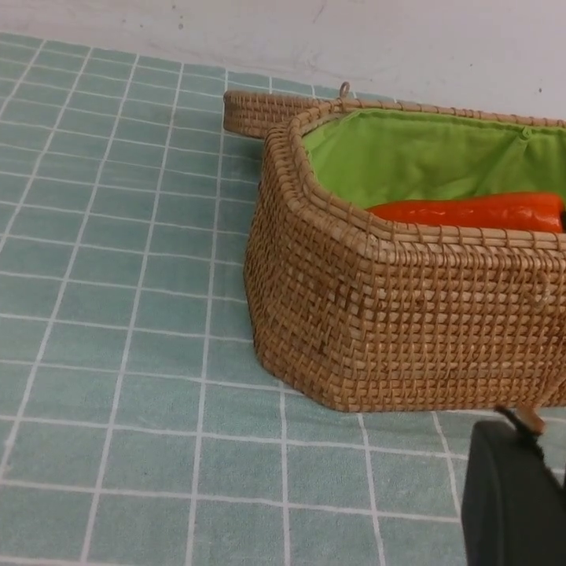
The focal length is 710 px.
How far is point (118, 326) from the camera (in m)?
0.451
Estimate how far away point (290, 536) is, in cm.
35.8
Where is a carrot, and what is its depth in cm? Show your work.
Location: (512, 211)
Endpoints: (387, 202), (562, 213)
Size in pixels = sqrt((562 - 387)^2 + (213 - 202)^2) = 175 px
True size ≈ 11.5 cm
Depth = focal length * true size / size in pixels = 710 * 11.5 / 175 = 46.7 cm
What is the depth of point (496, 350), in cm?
40.9
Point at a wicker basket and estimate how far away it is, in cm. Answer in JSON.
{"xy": [417, 317], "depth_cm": 38.2}
